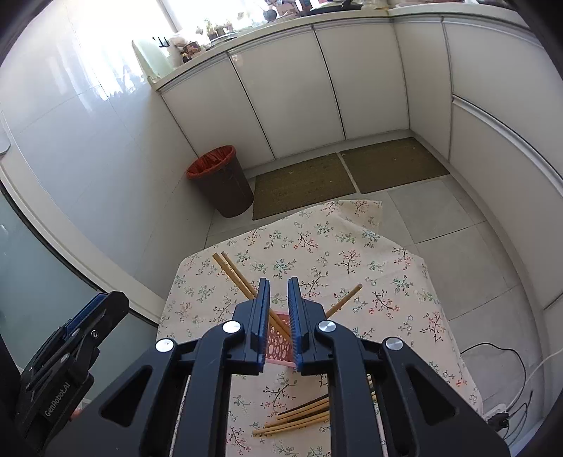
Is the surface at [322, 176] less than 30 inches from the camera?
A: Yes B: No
B
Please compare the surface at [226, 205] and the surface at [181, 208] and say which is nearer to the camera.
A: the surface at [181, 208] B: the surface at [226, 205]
A
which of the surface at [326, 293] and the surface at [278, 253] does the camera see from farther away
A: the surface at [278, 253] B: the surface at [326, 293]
A
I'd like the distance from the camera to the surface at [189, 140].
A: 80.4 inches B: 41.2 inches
B
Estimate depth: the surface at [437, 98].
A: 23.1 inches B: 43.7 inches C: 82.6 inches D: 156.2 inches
A
